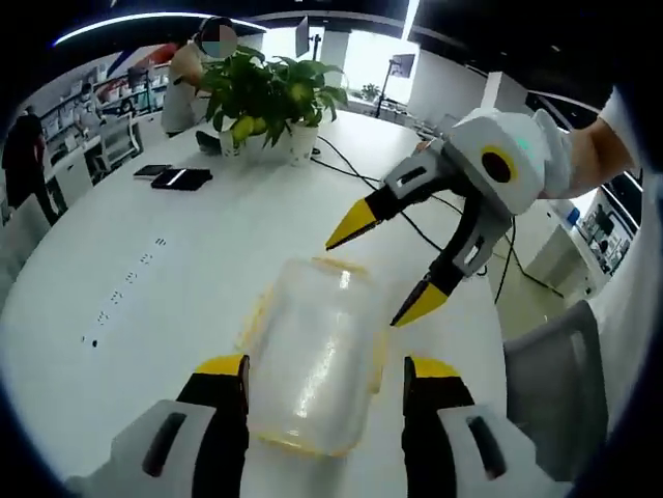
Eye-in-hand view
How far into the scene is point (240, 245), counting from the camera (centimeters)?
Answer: 32 centimeters.
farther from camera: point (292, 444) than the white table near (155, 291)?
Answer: No.
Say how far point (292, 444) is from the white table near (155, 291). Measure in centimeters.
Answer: 26 centimeters.
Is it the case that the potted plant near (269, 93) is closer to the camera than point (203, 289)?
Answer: No.
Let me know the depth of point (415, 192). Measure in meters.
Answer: 0.15 meters.
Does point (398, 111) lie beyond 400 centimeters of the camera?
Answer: No.
